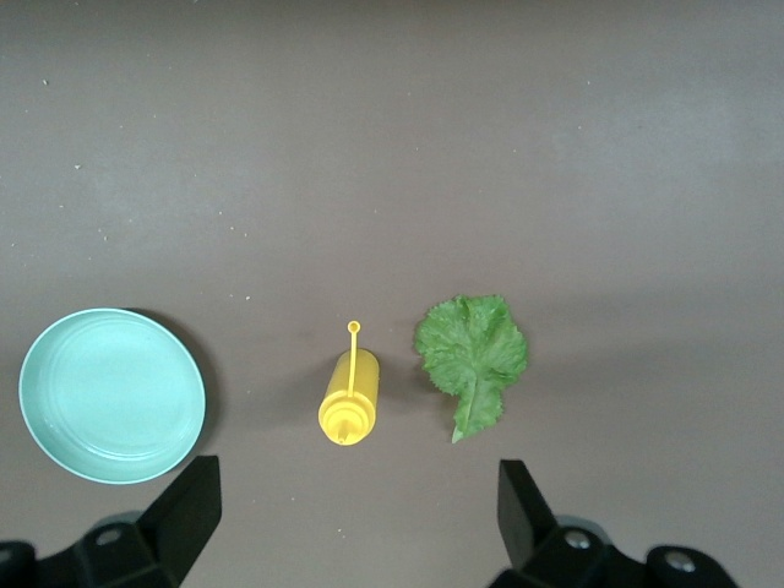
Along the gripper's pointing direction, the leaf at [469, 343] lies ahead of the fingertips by 35.5 cm.
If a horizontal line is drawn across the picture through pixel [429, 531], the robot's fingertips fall above it.
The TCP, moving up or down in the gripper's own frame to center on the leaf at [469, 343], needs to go 3.4 cm down.
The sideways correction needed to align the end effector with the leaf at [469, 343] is 9.6 cm right.
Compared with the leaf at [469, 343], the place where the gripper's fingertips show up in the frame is lower.
